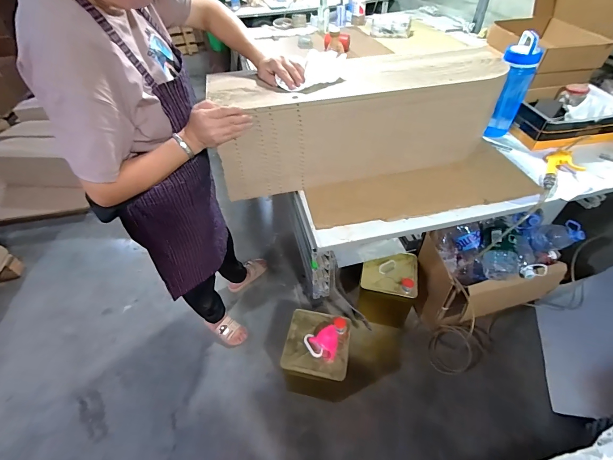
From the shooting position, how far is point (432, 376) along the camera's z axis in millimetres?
1349

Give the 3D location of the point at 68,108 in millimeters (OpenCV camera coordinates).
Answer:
(-412, -210, 521)

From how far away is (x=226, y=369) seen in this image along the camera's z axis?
1.39 meters

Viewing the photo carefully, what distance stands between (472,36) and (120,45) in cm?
204.6

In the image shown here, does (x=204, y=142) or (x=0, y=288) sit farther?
(x=0, y=288)

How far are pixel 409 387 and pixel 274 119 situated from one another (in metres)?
1.25

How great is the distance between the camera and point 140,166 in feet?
2.04

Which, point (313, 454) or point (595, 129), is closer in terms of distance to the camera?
point (595, 129)

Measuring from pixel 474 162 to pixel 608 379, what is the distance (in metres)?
1.14

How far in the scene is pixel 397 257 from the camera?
1.45 metres

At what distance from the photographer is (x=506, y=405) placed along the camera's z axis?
126.7 cm

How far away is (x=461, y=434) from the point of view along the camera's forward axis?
48.91 inches

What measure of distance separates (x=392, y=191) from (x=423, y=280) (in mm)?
663

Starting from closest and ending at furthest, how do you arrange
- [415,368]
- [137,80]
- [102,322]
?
1. [137,80]
2. [415,368]
3. [102,322]

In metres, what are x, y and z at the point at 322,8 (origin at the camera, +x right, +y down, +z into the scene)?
(0.100, -1.359, 1.848)

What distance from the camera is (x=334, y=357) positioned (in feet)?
3.60

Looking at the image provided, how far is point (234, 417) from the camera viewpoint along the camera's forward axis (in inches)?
50.20

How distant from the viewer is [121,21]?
58.2cm

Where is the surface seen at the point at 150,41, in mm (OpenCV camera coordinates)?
(-346, -416, 665)

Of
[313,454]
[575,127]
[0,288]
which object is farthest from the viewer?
[0,288]

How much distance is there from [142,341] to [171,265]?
81.9 centimetres

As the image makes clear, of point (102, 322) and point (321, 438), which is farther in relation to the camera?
point (102, 322)

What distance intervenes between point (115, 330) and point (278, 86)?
1.52 m
